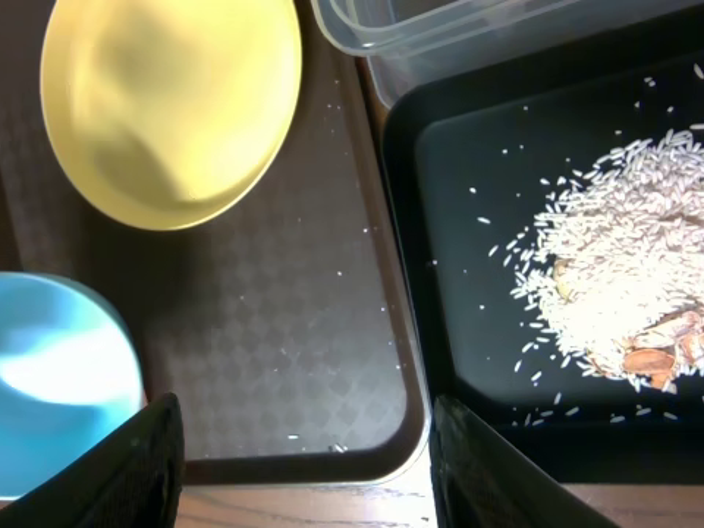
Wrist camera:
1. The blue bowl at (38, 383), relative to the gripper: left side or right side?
I'd say left.
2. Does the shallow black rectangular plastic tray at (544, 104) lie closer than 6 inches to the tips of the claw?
no
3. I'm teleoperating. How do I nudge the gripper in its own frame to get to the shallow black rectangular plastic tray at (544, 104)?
It's 4.6 inches right, 1.8 inches up and 6.7 inches forward in the gripper's frame.
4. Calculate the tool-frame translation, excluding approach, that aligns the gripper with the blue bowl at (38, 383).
To center the blue bowl at (38, 383) on the tool axis, the gripper moves 6.2 inches left and 4.4 inches down.
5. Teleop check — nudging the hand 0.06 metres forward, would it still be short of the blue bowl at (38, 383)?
yes
